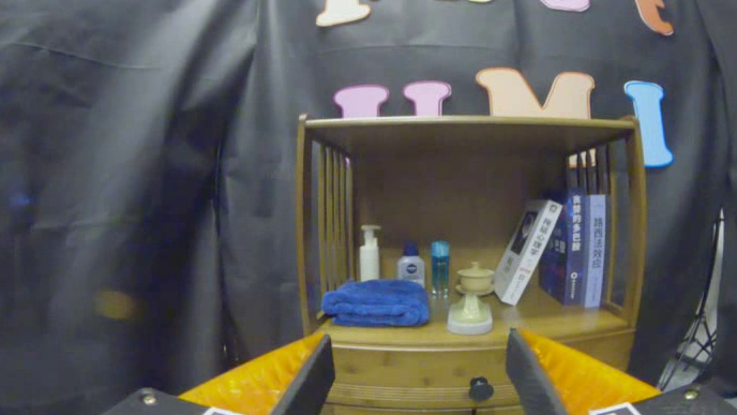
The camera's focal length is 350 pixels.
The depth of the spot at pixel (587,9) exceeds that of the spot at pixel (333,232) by 12.2 cm.
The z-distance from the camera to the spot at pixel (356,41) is 92.1 cm.
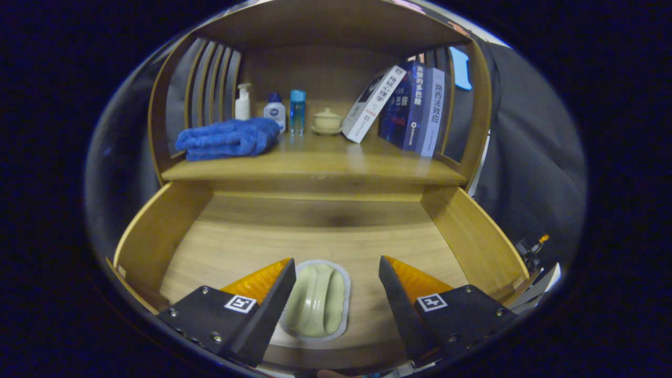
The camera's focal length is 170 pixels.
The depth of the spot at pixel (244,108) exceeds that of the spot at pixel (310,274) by 17.7 cm.
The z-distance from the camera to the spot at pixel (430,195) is 34.4 cm.
